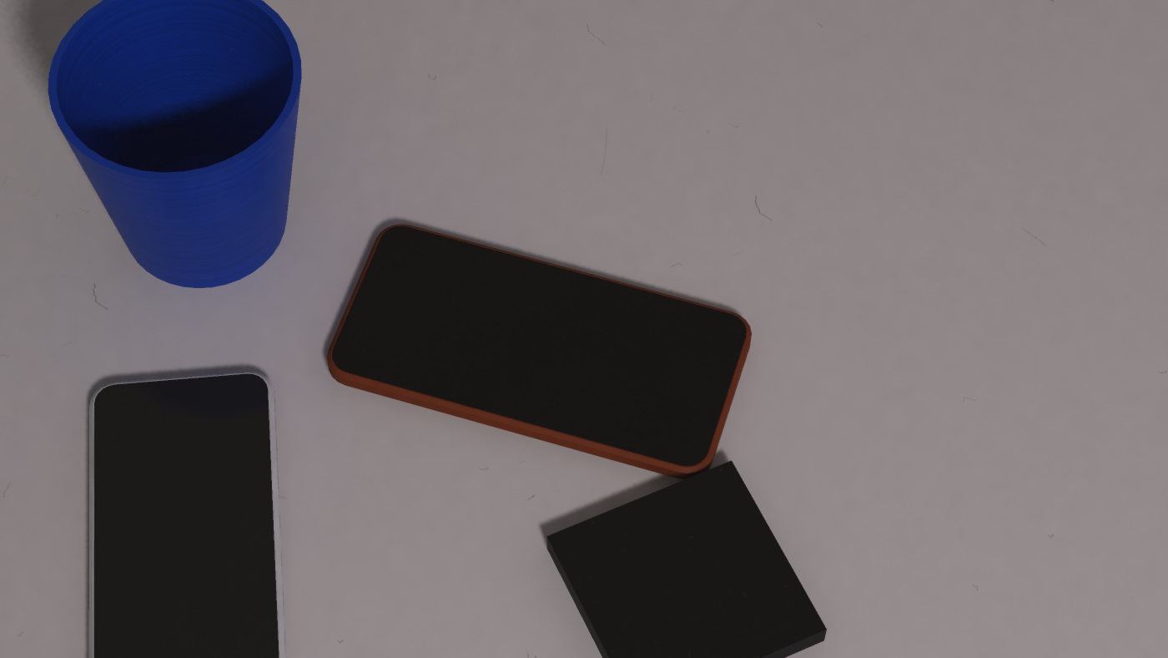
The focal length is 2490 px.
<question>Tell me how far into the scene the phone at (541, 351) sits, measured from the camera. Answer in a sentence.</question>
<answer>I'd estimate 93.5 centimetres.</answer>
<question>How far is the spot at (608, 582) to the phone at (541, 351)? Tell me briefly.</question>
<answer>~10.0 centimetres</answer>
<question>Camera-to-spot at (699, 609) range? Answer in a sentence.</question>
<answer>It's 87.8 centimetres away.</answer>
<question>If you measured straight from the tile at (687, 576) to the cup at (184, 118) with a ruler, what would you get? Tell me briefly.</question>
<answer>27.0 centimetres</answer>
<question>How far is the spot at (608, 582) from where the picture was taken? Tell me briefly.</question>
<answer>Depth: 88.3 centimetres.</answer>
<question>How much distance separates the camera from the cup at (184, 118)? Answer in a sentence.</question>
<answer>That's 97.0 centimetres.</answer>
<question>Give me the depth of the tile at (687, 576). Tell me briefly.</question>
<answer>Estimated at 88.5 centimetres.</answer>
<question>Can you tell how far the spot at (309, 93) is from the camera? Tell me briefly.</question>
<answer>Close to 100.7 centimetres.</answer>
